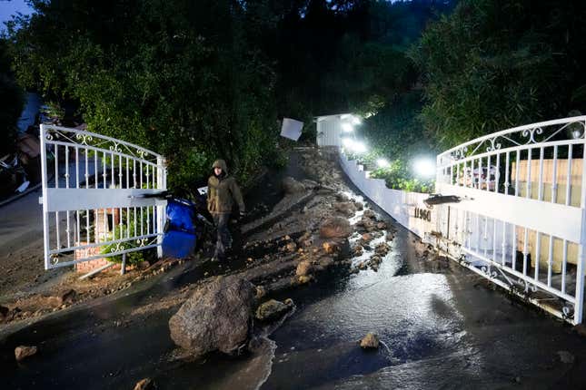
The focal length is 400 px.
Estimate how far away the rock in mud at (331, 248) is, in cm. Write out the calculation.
Edge pixels: (322, 247), (339, 247)
Real span: about 29.0 cm
Span in pixels = 339 - 322 = 17 px
Distance = focal length * real span / span in pixels = 400 * 29.0 / 17 = 682.4 cm
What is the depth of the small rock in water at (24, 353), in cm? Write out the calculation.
Edge pixels: (14, 357), (37, 348)
Real span: about 25.0 cm
Span in pixels = sqrt((37 - 14)^2 + (357 - 348)^2) = 25 px
Distance = focal length * real span / span in pixels = 400 * 25.0 / 25 = 400.0 cm
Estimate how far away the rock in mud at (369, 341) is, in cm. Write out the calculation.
Edge pixels: (359, 340), (379, 340)
Real span: about 18.2 cm
Span in pixels = 379 - 359 = 20 px
Distance = focal length * real span / span in pixels = 400 * 18.2 / 20 = 364.0 cm
